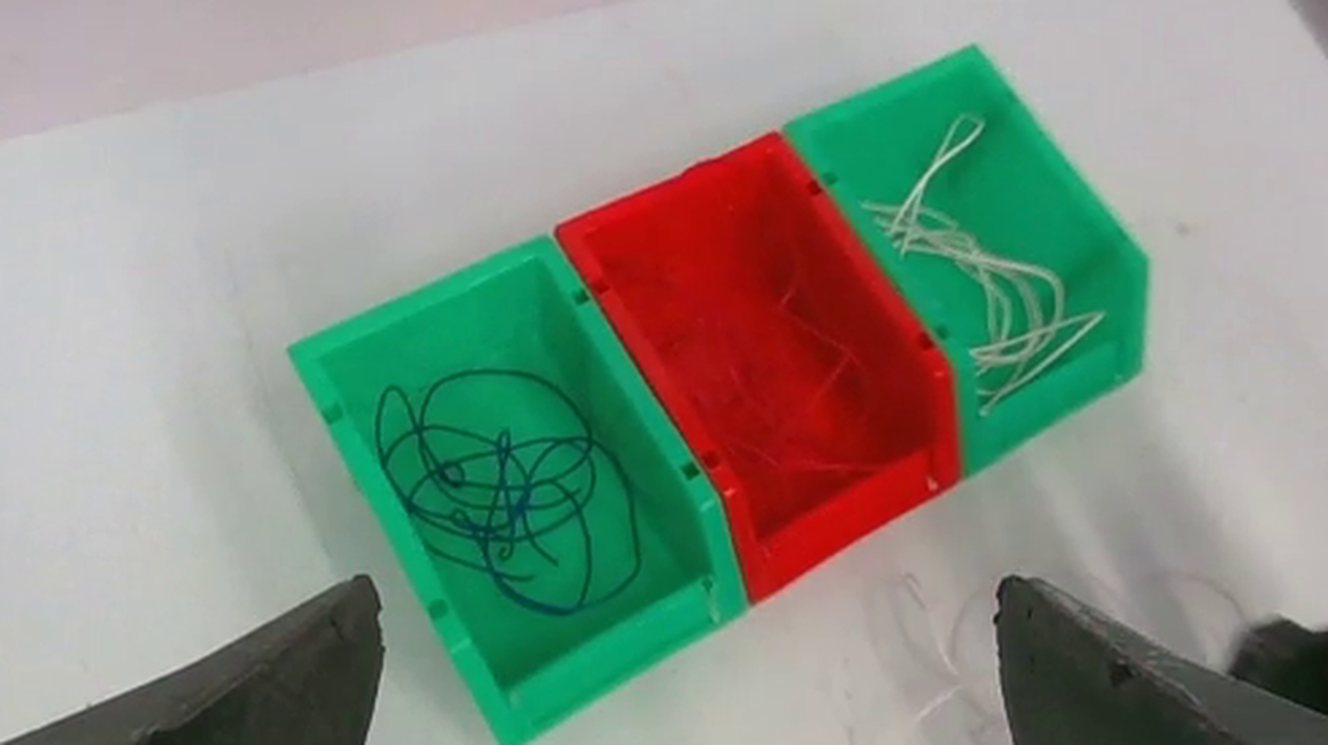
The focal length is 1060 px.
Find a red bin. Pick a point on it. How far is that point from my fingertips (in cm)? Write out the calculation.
Where the fingertips would meet: at (684, 603), depth ≈ 14.9 cm
Red bin: at (635, 236), depth ≈ 47.5 cm
Forward = object depth - fingertip depth = 47.5 - 14.9 = 32.6 cm
Right of the fingertips ≈ -2.6 cm
Down from the fingertips ≈ -12.7 cm
Straight-line distance = sqrt(forward^2 + right^2 + down^2) = sqrt(32.6^2 + (-2.6)^2 + (-12.7)^2) = 35.1 cm
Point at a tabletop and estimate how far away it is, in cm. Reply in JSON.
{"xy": [95, 363], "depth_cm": 48.2}
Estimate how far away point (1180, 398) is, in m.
0.56
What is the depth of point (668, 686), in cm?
47.3
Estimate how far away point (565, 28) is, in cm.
58.3
